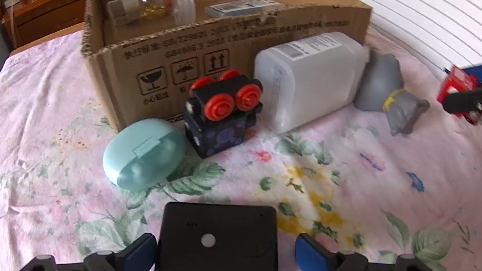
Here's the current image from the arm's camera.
Prompt: At what distance from the camera does the white plastic container near x=309, y=78 appear?
Response: approximately 17.2 cm

Prompt: Is the mint case near x=143, y=155's width under 10 cm? True or false?
Response: true

Prompt: Tell me the distance from the camera to the mint case near x=143, y=155.
Response: approximately 17.0 cm

Prompt: Measure the straight-line distance from the mint case near x=143, y=155 to the white plastic container near x=309, y=78.
Response: approximately 11.8 cm

